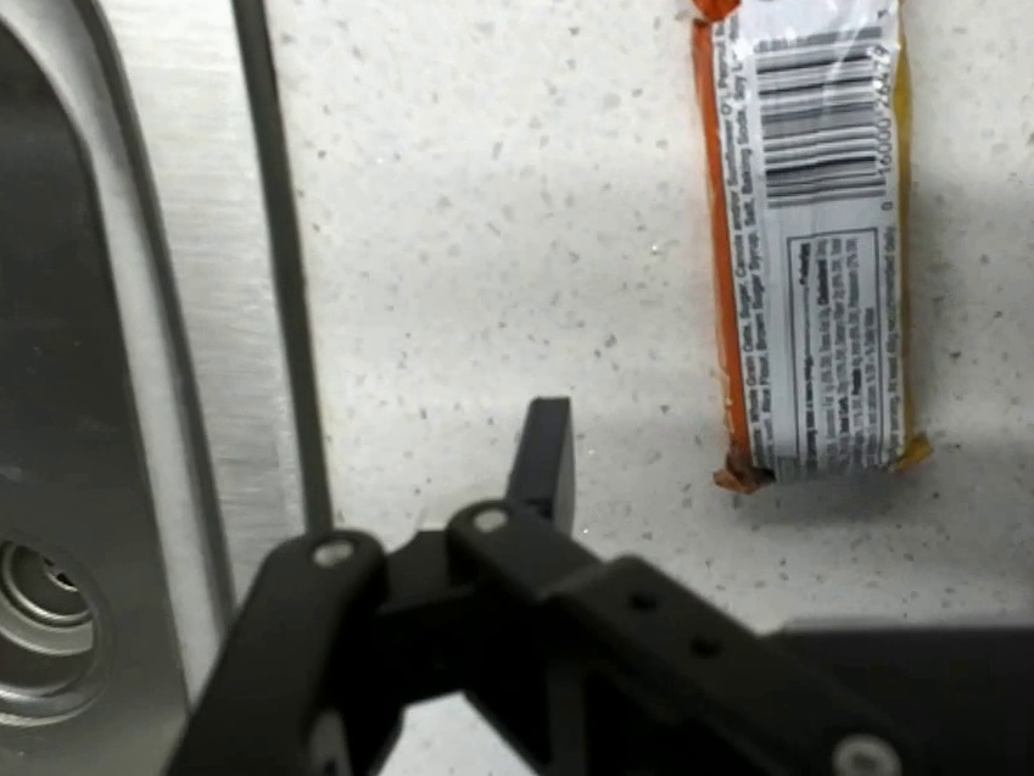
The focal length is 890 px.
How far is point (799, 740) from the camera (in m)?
0.07
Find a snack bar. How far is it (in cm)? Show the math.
Location: (814, 228)
Edge pixels: (710, 209), (907, 193)
Span in pixels = √((907 − 710)² + (209 − 193)²) = 198 px
Physical span ≈ 3.9 cm
Depth = focal length × physical span / span in pixels = 890 × 3.9 / 198 = 17.5 cm
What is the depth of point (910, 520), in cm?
22.5
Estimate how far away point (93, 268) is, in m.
0.35
